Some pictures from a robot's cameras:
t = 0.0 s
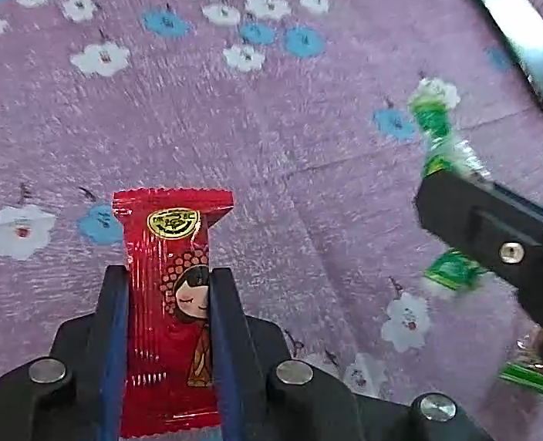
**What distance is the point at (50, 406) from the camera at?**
7.1 cm.

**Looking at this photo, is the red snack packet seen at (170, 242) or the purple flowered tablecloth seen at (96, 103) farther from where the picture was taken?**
The purple flowered tablecloth.

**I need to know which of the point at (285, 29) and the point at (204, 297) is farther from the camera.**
The point at (285, 29).

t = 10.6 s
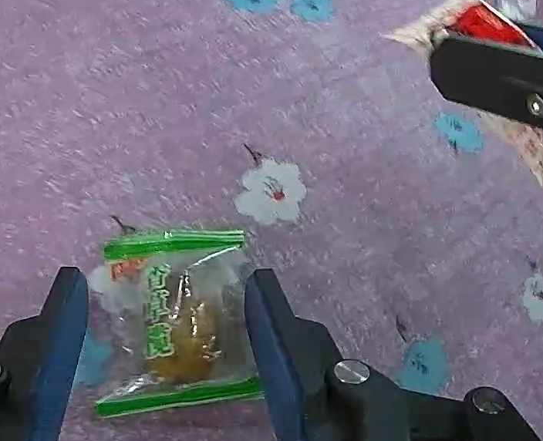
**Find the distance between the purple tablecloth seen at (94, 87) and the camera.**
15.9 cm.

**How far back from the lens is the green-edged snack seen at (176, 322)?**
12.2 cm.

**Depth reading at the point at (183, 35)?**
18.0 cm.

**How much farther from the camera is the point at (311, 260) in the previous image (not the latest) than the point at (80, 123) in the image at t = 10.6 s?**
2.9 cm.

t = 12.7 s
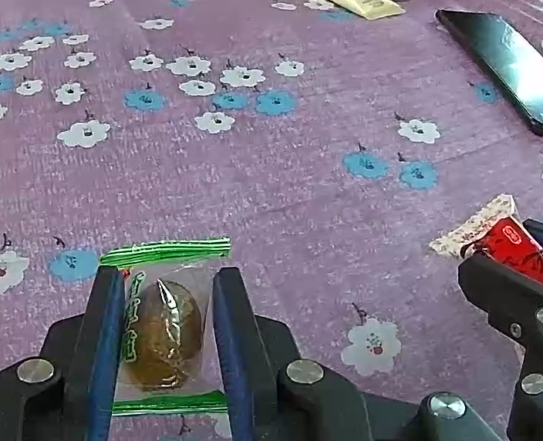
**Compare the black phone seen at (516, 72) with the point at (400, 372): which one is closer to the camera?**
The point at (400, 372).

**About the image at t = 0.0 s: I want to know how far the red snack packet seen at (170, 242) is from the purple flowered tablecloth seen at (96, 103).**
9.9 cm.

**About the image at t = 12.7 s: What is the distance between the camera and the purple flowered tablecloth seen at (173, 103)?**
25.6 cm.

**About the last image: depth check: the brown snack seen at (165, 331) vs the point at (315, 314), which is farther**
The point at (315, 314).

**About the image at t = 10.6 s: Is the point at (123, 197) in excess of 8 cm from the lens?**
Yes.

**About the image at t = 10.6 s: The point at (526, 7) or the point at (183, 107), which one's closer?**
The point at (183, 107).

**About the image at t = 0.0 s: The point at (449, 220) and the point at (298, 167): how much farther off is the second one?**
6.9 cm.

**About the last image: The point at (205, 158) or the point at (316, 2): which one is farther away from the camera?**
The point at (316, 2).

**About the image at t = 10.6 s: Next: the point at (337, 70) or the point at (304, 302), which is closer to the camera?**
The point at (304, 302).

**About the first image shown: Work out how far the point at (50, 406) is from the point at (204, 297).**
4.9 cm.

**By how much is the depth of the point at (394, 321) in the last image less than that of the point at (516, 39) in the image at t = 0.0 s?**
13.1 cm.

